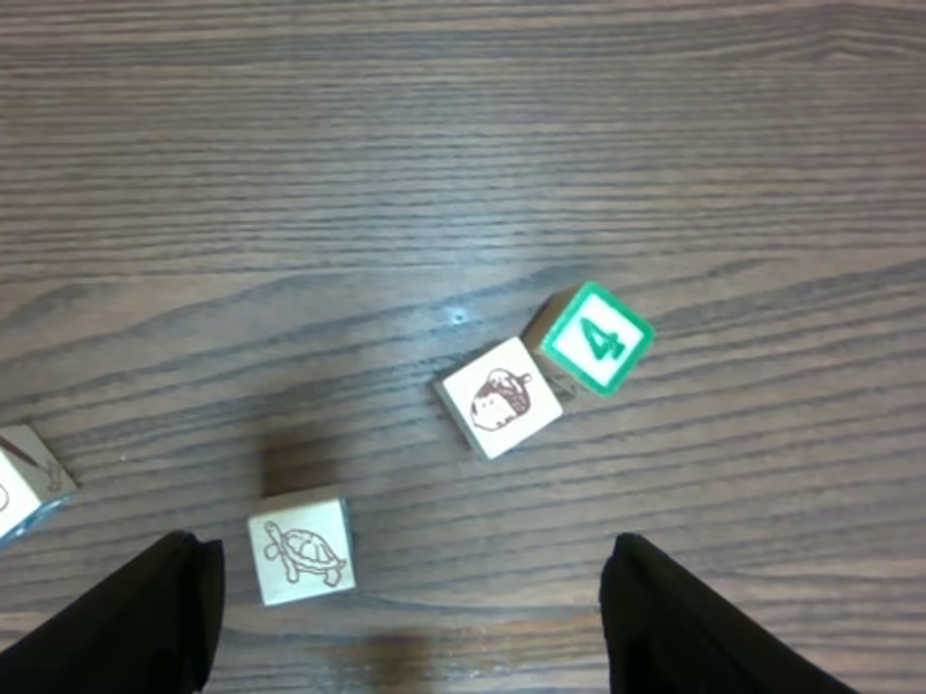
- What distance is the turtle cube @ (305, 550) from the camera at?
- ~7.9 in
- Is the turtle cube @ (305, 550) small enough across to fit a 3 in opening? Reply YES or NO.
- YES
